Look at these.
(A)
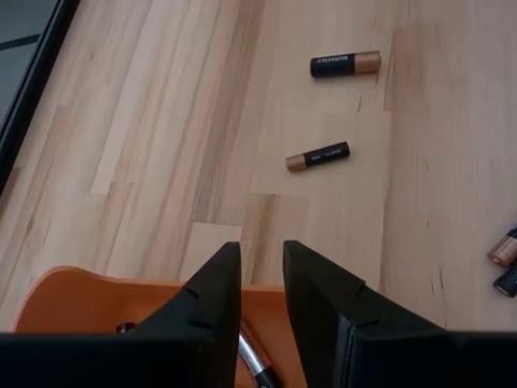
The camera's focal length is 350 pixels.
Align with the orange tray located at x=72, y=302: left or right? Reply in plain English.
Left, that's it.
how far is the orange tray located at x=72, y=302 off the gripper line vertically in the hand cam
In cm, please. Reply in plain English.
A correction of 8 cm down.
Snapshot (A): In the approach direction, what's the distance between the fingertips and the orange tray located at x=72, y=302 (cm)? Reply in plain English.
About 9 cm, forward only.
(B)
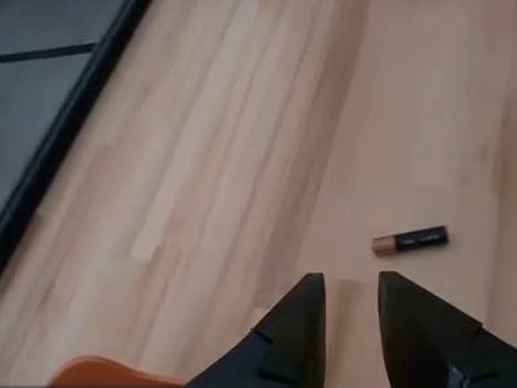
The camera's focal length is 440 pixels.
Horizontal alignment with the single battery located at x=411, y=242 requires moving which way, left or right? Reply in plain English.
Right, judging by the image.
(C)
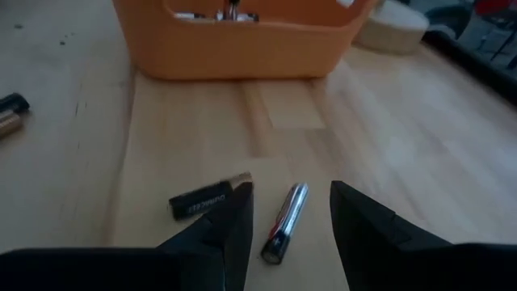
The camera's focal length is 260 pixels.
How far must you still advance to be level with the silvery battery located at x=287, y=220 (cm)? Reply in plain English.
Looks like 1 cm.
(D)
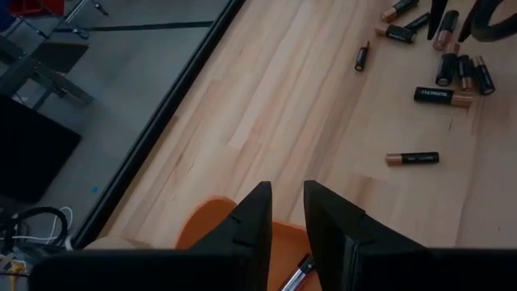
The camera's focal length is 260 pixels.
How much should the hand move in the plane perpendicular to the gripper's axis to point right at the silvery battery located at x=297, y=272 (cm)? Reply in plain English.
2 cm right and 12 cm down in the end effector's frame.
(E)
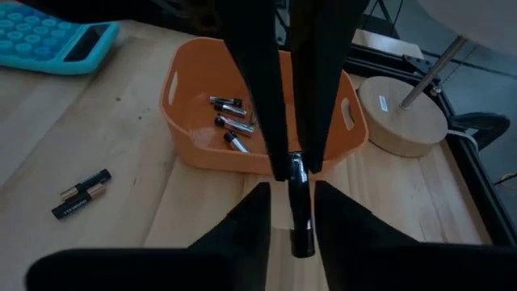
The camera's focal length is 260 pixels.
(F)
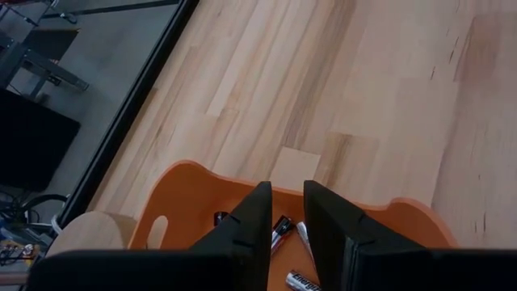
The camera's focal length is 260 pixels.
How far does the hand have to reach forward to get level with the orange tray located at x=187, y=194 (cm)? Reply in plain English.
About 10 cm, forward only.
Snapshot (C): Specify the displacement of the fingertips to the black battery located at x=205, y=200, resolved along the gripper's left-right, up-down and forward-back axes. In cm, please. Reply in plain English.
4 cm left, 1 cm down and 1 cm forward.
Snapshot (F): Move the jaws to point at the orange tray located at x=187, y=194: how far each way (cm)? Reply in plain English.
7 cm left and 6 cm down.
